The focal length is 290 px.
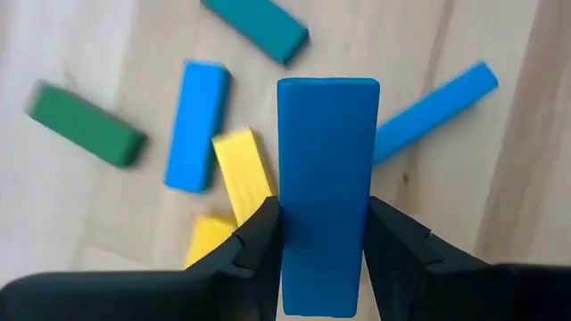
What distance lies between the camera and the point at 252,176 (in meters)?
0.162

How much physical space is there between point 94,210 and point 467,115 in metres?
0.240

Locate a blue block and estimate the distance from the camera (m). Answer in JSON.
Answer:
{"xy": [197, 125], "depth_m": 0.166}

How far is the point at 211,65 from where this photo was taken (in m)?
0.164

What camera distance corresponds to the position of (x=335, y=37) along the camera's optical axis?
0.169 m

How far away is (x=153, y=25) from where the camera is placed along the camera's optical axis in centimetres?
18.5

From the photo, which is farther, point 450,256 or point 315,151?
point 315,151

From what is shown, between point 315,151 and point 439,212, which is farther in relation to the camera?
point 439,212

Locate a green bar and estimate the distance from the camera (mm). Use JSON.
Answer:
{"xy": [85, 136], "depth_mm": 177}

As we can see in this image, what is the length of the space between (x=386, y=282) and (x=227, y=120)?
134mm

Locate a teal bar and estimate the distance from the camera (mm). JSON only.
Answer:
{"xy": [257, 26], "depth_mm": 161}

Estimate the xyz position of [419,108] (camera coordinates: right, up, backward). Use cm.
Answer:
(6.4, 2.7, -13.9)

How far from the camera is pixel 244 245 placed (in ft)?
0.223

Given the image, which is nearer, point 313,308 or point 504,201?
point 313,308

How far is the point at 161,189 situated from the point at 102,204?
44 mm

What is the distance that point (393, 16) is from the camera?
0.164m

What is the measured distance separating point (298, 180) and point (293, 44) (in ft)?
0.327

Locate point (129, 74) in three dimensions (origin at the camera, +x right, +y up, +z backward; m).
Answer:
(-0.103, 0.058, -0.187)

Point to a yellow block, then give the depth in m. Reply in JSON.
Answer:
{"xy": [243, 174], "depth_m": 0.162}

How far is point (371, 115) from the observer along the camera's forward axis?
0.083m

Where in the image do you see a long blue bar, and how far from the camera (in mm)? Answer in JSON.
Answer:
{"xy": [326, 214], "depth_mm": 94}

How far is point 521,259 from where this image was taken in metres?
0.156
